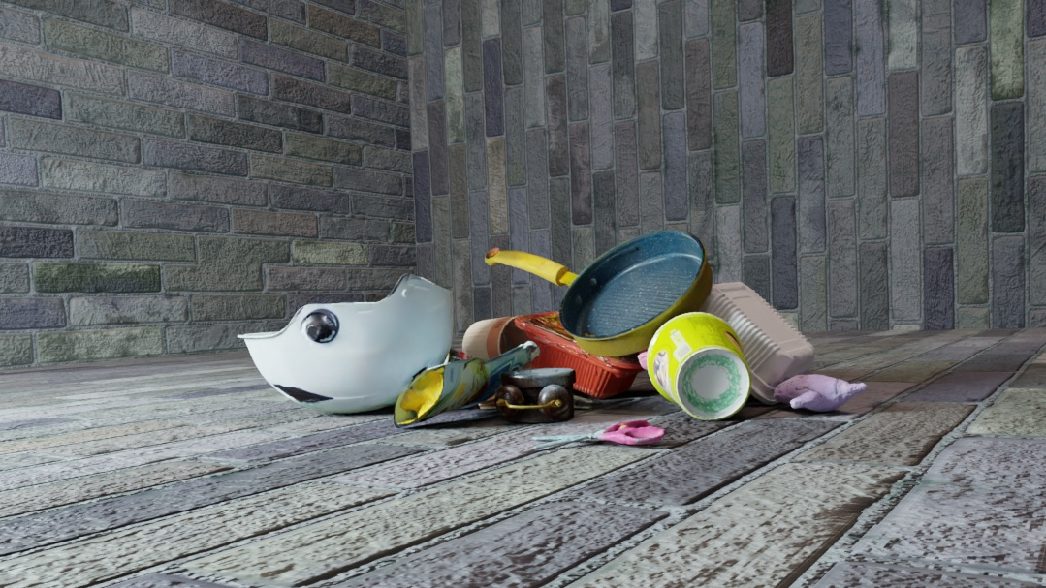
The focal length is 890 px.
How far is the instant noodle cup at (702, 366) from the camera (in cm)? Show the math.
Opposite edges: (641, 366), (747, 366)
Actual size parallel to the image plane ≈ 11.4 cm
Size in pixels = 747 - 641 = 106 px
Distance = focal length * actual size / size in pixels = 890 * 11.4 / 106 = 95.7 cm
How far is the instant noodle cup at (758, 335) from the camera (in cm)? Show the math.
Opposite edges: (714, 284), (800, 374)
Actual size parallel to the image plane ≈ 15.2 cm
Size in pixels = sqrt((800 - 714)^2 + (374 - 284)^2) = 124 px
Distance = focal length * actual size / size in pixels = 890 * 15.2 / 124 = 109.1 cm
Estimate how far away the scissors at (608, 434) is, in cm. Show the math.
Opposite edges: (535, 436), (664, 434)
Actual size parallel to the image plane ≈ 11.8 cm
Size in pixels = sqrt((664 - 535)^2 + (436 - 434)^2) = 129 px
Distance = focal length * actual size / size in pixels = 890 * 11.8 / 129 = 81.4 cm
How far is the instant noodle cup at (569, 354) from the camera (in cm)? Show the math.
Opposite edges: (513, 319), (629, 389)
Actual size parallel to the image plane ≈ 18.3 cm
Size in pixels = sqrt((629 - 513)^2 + (389 - 319)^2) = 135 px
Distance = focal length * actual size / size in pixels = 890 * 18.3 / 135 = 120.6 cm
